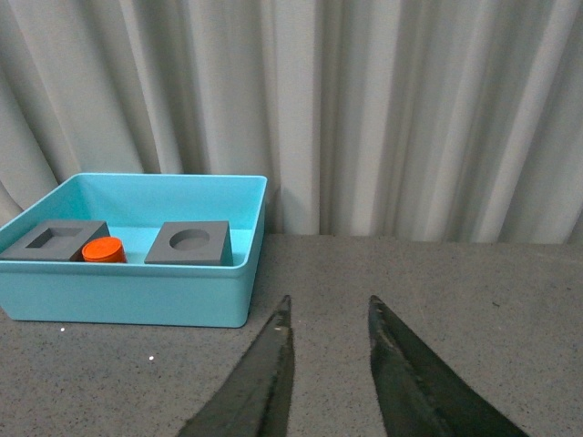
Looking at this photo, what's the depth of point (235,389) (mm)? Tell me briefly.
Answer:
Roughly 65 millimeters from the viewpoint.
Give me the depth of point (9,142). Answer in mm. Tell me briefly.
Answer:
About 544 millimeters.
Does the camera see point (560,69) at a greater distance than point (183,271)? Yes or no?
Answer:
Yes
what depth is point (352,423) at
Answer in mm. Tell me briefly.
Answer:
Around 337 millimeters.
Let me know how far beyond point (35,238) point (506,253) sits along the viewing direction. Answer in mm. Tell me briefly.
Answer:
Roughly 115 millimeters.
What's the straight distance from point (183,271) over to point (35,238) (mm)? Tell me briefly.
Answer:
About 229 millimeters.
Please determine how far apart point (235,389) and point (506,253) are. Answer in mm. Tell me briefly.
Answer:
Somewhere around 621 millimeters.
